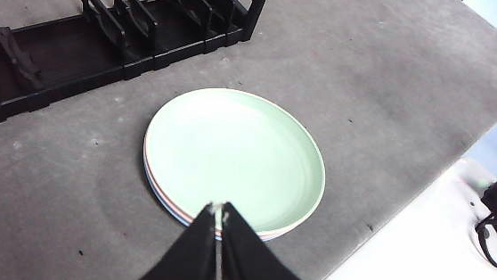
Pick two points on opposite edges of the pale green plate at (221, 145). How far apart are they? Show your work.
True size ≈ 20.8 cm
Edge pixels: (145, 139), (324, 178)
Size in the image = sqrt((324 - 145)^2 + (178 - 139)^2) = 183 px
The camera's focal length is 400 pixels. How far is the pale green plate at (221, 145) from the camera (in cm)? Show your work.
Distance from the camera = focal length * true size / size in the image = 400 * 20.8 / 183 = 45.5 cm
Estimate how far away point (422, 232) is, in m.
0.496
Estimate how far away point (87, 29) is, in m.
0.548
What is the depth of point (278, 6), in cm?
71.1
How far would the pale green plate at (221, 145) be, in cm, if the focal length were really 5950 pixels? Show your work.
Distance from the camera = focal length * true size / size in the image = 5950 * 20.8 / 183 = 676.3 cm
